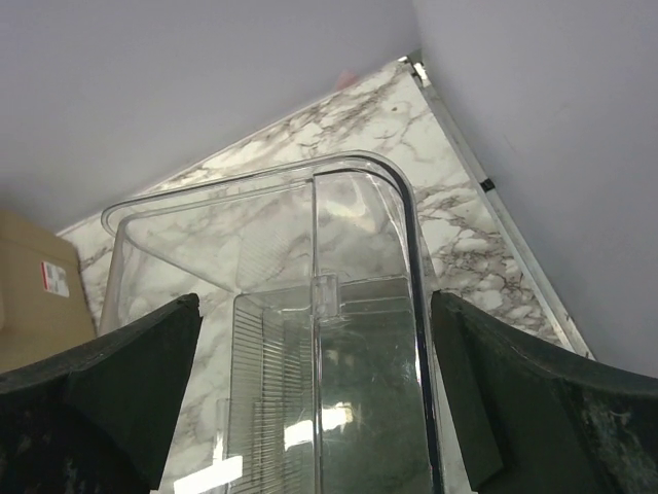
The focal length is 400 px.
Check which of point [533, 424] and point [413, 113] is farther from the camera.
Point [413, 113]

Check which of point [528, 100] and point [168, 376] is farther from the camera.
Point [528, 100]

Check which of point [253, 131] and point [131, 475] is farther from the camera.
Point [253, 131]

